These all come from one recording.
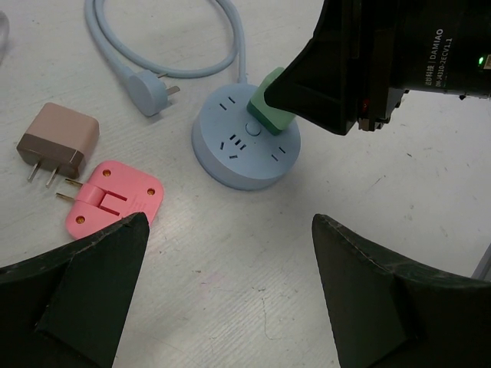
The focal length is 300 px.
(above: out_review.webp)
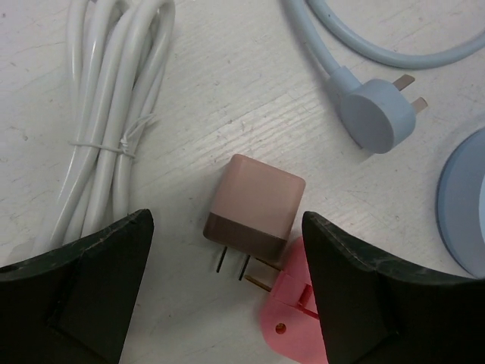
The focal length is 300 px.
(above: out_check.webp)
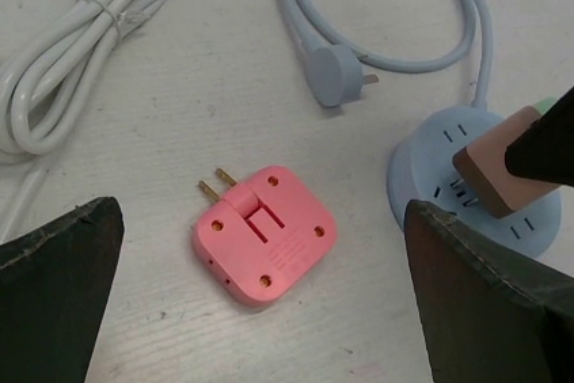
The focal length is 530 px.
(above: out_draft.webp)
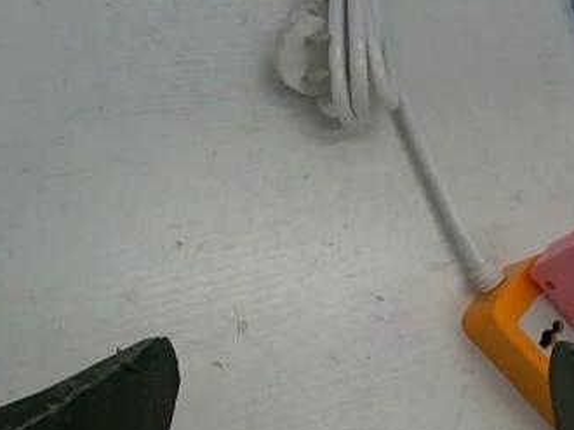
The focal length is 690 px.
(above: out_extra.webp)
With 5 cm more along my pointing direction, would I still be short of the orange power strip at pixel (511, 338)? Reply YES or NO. YES
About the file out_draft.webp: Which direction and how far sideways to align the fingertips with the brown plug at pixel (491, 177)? 11.0 cm to the right
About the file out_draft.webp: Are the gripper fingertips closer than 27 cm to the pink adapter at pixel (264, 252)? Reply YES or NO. YES
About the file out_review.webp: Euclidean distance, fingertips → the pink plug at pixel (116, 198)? 11.6 cm
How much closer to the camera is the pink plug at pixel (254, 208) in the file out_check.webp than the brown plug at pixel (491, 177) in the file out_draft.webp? 11.9 cm
